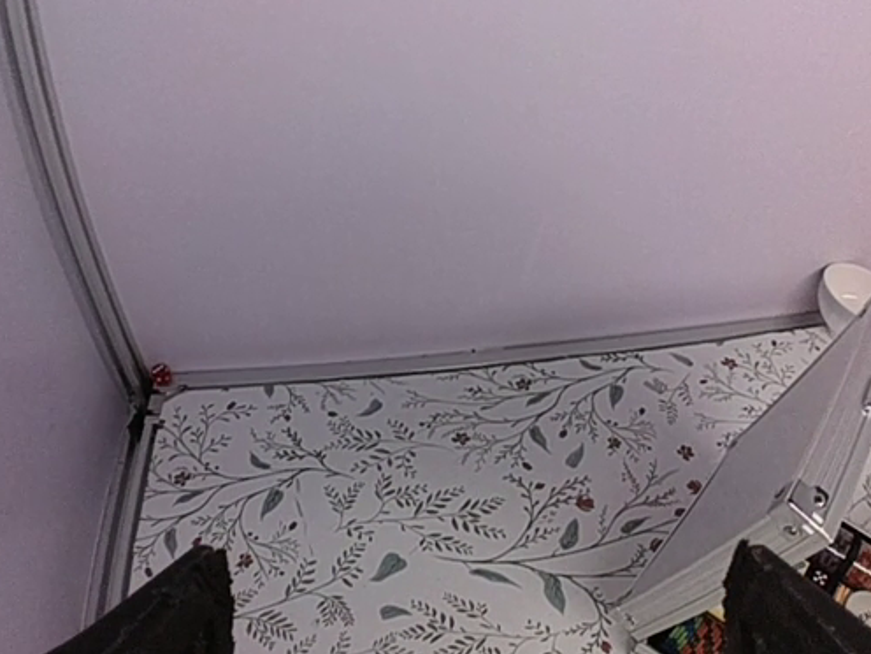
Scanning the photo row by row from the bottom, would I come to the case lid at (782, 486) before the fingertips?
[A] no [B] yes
A
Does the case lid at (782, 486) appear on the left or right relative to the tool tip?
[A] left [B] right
B
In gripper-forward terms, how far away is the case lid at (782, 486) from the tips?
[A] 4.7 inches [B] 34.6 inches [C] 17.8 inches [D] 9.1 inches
A
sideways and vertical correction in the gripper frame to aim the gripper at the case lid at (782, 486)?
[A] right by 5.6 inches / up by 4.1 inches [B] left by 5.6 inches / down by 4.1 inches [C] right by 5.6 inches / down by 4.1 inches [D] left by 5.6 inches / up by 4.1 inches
C
